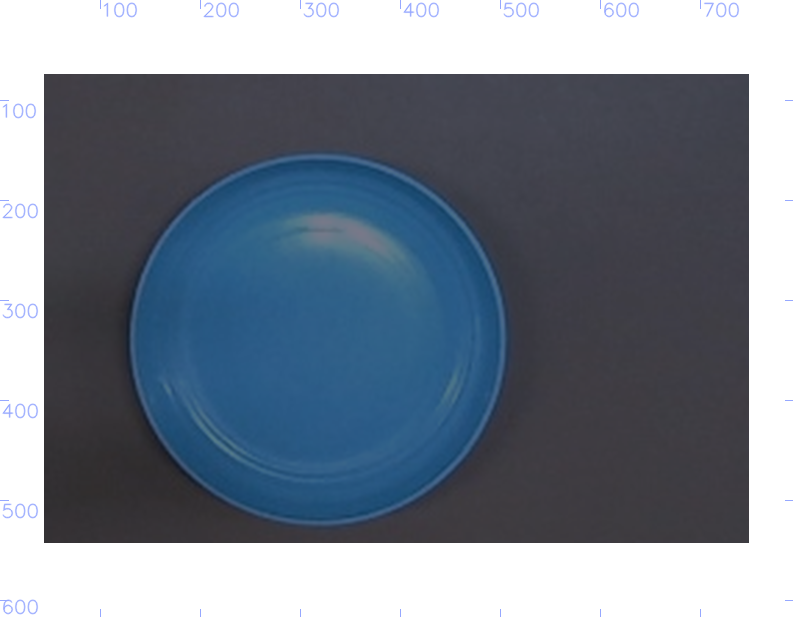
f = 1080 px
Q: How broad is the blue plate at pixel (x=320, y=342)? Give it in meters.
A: Roughly 0.200m.
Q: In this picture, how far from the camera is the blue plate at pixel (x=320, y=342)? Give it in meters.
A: The blue plate at pixel (x=320, y=342) sits about 0.582m away.
